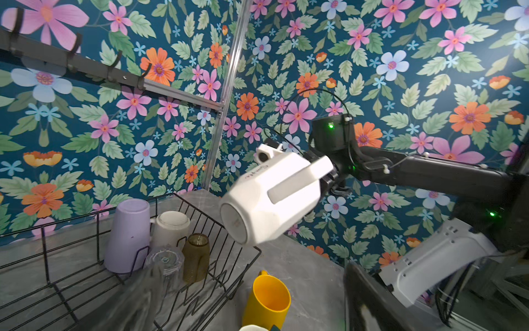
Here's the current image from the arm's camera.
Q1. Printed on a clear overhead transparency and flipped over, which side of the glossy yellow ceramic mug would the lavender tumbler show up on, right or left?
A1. right

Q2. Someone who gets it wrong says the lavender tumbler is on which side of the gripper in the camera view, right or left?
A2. right

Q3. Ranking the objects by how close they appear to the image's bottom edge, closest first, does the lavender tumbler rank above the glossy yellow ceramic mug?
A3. no

